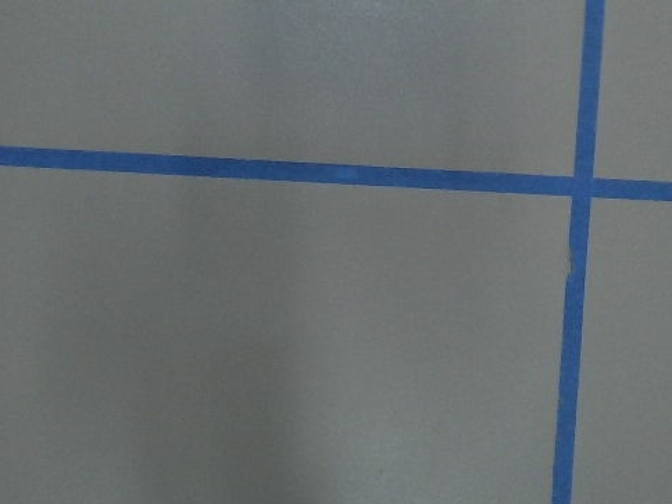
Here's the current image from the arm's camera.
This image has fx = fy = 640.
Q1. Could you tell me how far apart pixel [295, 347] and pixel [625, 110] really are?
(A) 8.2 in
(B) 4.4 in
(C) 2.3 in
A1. A

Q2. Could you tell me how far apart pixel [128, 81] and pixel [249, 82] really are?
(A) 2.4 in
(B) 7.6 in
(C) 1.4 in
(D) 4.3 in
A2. A

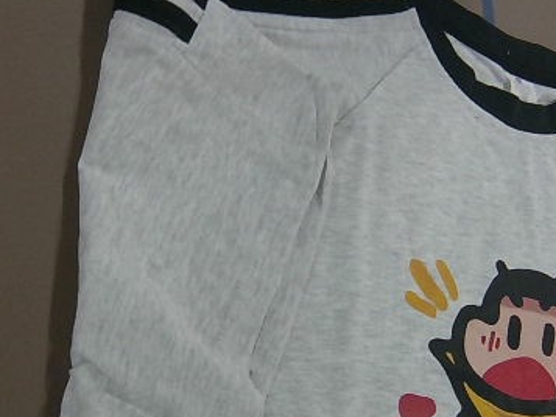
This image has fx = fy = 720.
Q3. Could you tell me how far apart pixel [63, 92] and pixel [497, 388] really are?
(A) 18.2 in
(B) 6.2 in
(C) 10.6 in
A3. C

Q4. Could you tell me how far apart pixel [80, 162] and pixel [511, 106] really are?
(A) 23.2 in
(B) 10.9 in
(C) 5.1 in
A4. B

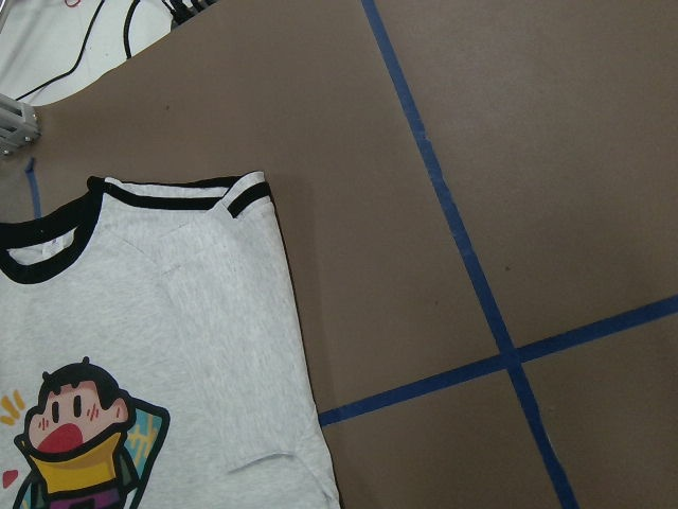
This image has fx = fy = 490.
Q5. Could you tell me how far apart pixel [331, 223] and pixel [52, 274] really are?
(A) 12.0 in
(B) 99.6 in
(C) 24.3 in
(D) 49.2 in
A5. A

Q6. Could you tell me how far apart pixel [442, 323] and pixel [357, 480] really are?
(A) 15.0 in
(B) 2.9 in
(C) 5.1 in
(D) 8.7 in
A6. C

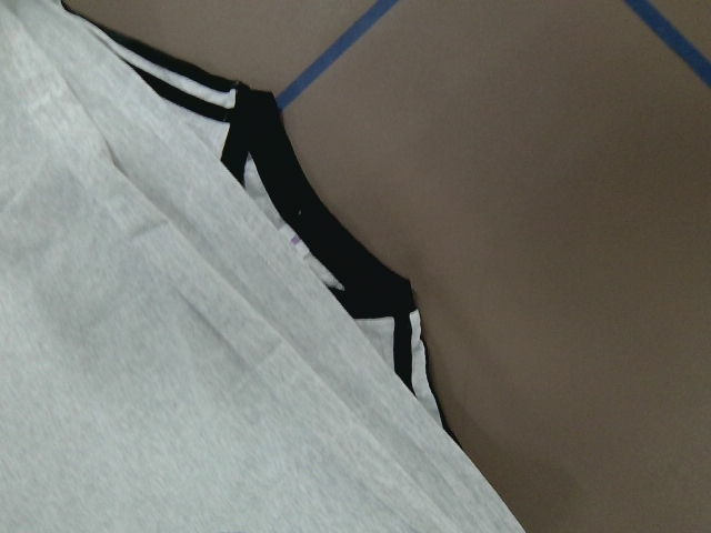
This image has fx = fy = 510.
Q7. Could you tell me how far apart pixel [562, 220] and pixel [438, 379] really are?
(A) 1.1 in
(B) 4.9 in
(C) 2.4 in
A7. B

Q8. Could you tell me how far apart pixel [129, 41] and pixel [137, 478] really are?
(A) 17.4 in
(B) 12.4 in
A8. B

